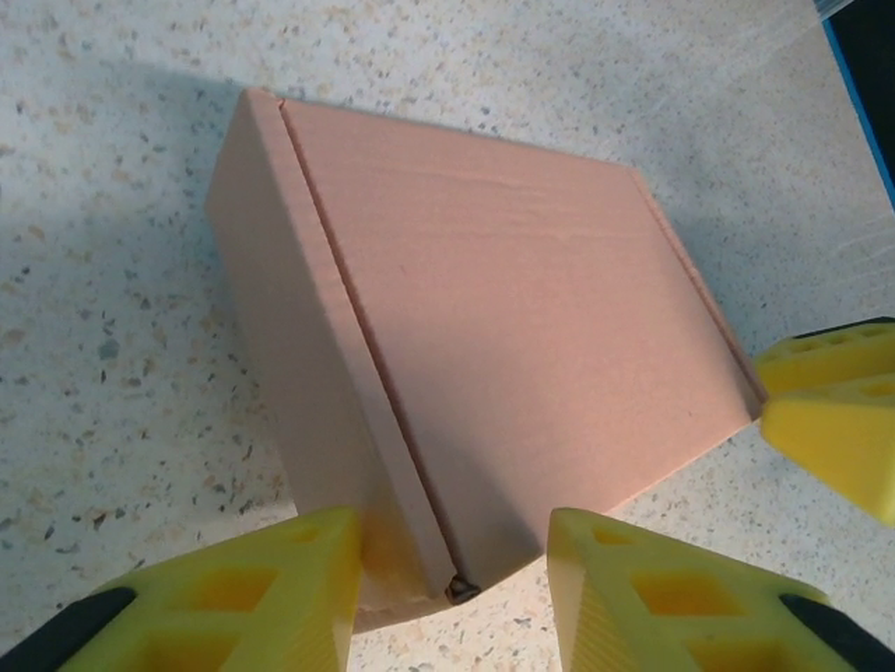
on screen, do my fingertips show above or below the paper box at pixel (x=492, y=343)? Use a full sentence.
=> The fingertips appear below the paper box at pixel (x=492, y=343) in the image.
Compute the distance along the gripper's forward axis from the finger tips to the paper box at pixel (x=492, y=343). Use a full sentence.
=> The remaining forward travel before the fingers are even with the paper box at pixel (x=492, y=343) is 3.7 cm.
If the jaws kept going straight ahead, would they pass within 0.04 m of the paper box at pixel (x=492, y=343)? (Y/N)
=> Y
